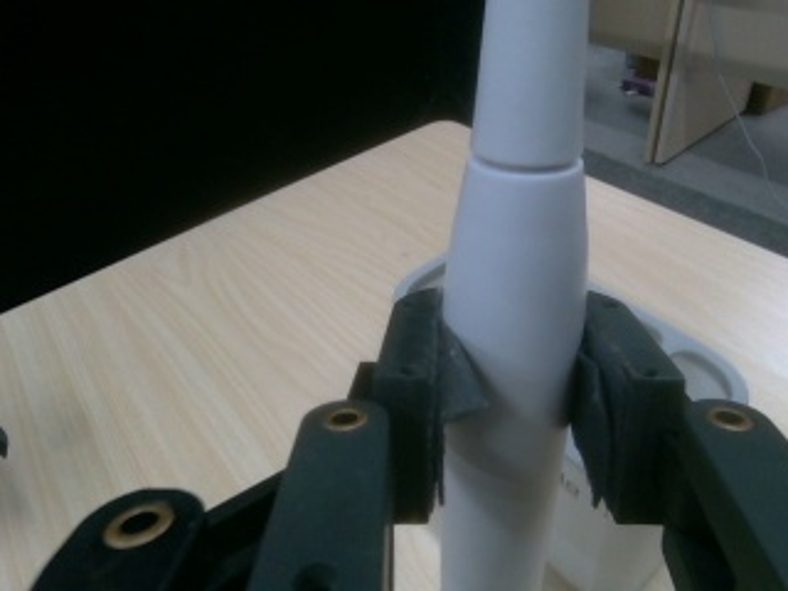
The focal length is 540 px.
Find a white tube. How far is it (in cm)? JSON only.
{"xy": [515, 274], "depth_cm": 8.0}
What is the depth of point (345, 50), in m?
1.107
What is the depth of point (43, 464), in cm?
32.8
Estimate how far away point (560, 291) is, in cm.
8.3
